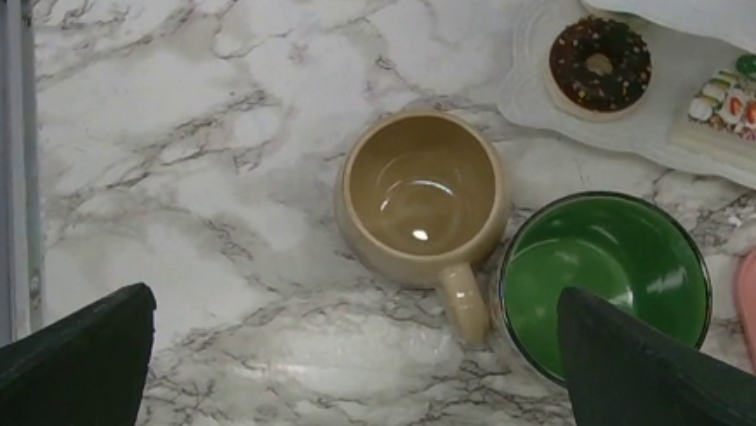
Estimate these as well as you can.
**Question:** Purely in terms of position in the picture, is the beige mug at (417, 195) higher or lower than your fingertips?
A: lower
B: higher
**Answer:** B

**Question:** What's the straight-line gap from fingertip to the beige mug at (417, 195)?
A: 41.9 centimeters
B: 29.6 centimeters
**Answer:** B

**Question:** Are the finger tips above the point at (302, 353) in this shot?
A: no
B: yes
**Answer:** B

